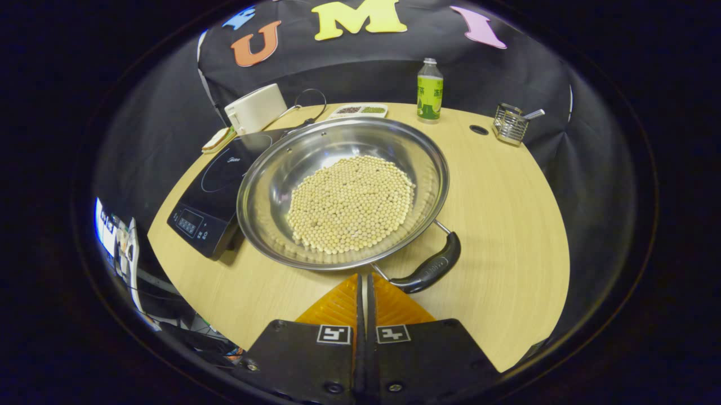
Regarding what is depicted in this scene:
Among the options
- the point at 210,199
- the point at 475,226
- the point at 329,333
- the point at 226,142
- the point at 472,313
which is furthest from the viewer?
the point at 226,142

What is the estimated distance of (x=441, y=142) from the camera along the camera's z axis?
346mm

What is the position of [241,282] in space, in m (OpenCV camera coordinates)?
(-0.178, 0.128, 0.203)

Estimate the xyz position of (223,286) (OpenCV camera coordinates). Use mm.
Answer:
(-220, 143, 198)

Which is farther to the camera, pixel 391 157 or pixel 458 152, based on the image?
pixel 458 152

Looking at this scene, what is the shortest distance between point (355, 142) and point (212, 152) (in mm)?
609

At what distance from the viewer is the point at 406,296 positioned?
0.107 metres

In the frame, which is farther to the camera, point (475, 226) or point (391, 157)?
point (391, 157)

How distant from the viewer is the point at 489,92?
411 millimetres

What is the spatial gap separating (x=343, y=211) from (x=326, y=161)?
0.391ft

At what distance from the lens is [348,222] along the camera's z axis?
23.2 cm

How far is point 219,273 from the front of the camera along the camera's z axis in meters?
0.212

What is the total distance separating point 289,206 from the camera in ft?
0.858

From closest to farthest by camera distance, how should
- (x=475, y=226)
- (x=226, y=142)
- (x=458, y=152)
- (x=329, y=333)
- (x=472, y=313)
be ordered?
(x=329, y=333) < (x=472, y=313) < (x=475, y=226) < (x=458, y=152) < (x=226, y=142)

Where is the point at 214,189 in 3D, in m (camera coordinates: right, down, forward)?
(-0.285, -0.038, 0.264)

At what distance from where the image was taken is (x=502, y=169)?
0.905 feet

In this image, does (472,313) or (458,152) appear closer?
(472,313)

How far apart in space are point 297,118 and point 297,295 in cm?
59.3

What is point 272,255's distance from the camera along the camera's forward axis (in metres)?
0.154

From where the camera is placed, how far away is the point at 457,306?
0.514 ft

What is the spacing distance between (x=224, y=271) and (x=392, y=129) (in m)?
0.378

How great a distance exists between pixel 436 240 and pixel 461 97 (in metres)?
0.651

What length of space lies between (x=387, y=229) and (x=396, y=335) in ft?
0.532
